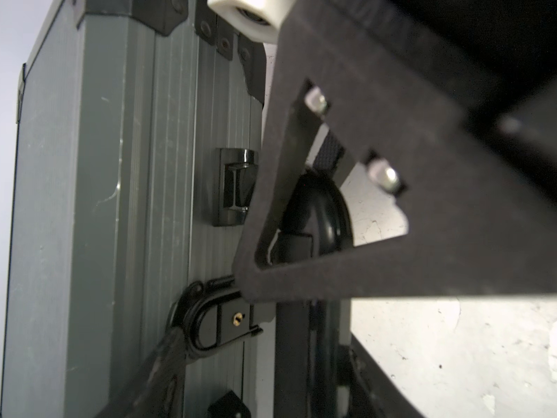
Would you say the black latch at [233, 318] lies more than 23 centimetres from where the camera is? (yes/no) No
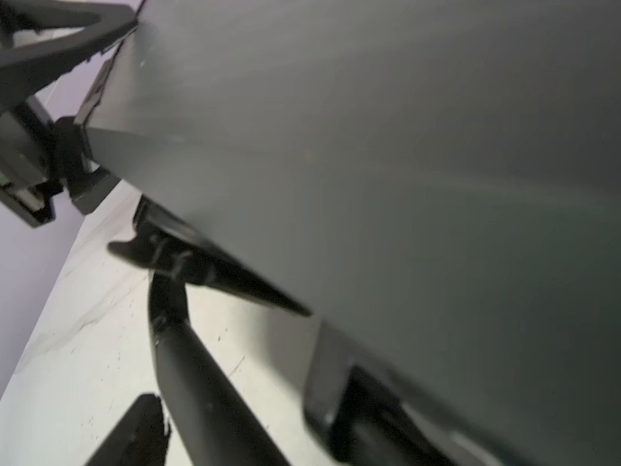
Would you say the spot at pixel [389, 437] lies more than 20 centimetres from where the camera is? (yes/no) No
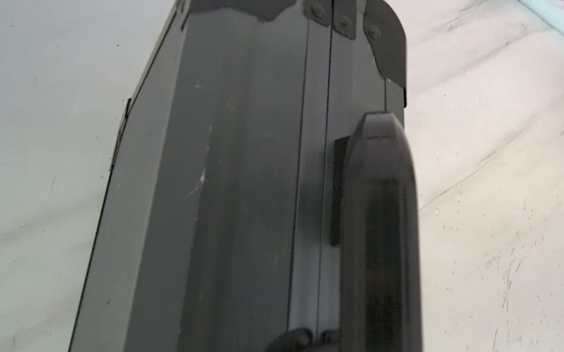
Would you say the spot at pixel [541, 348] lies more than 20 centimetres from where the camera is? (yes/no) Yes
